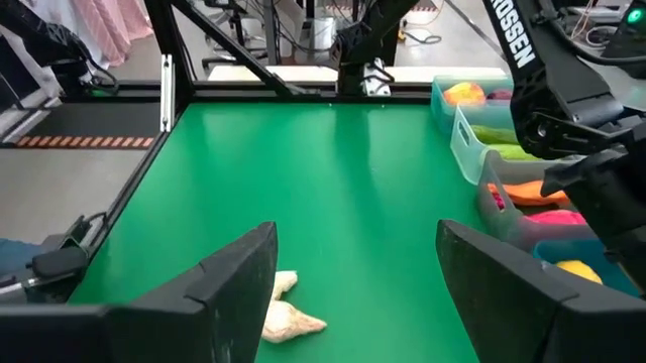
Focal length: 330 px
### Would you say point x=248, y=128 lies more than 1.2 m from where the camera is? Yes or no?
No.

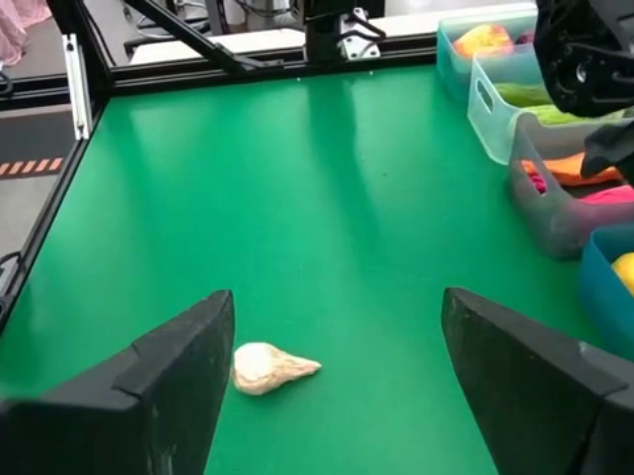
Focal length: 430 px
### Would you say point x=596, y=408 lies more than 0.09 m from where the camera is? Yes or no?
No.

